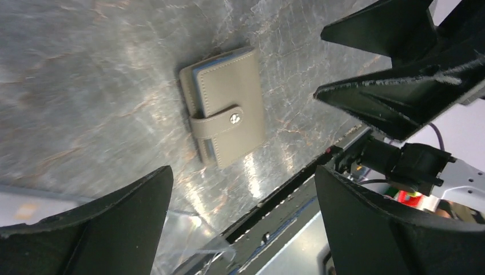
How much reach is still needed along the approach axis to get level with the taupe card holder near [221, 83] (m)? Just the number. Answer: 0.093
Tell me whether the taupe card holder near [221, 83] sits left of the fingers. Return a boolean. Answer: true
